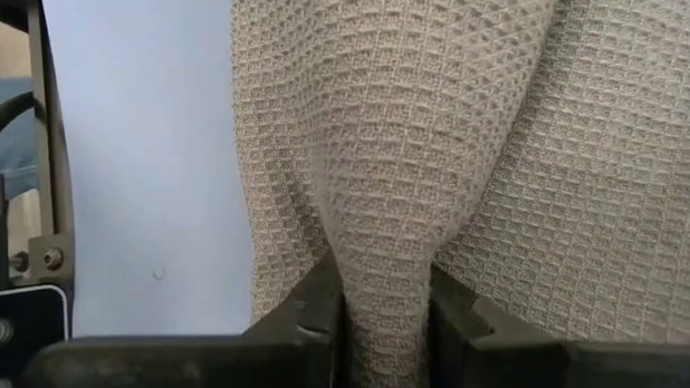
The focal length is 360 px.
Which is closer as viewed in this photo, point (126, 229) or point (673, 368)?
point (673, 368)

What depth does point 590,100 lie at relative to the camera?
0.325 feet

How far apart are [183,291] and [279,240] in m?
0.044

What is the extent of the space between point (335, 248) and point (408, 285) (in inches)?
0.76

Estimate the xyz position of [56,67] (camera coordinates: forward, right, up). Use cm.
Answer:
(14.3, -11.6, 5.1)

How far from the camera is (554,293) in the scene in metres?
0.099

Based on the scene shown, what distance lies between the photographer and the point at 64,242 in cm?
14.1

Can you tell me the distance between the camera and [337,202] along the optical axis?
0.085 meters

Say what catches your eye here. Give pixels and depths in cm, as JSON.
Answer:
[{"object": "towel", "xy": [430, 141], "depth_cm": 8.0}]

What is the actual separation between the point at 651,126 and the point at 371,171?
0.079 meters

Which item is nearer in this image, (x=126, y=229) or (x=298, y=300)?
(x=298, y=300)

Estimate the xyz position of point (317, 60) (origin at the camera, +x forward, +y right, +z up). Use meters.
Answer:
(0.088, -0.007, 0.032)

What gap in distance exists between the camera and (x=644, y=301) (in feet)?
0.316

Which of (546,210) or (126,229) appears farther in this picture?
(126,229)

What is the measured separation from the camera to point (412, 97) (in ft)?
0.261

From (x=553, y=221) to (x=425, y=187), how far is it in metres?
0.045

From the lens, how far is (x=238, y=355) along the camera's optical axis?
0.111 feet

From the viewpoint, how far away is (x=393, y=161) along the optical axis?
0.080 meters
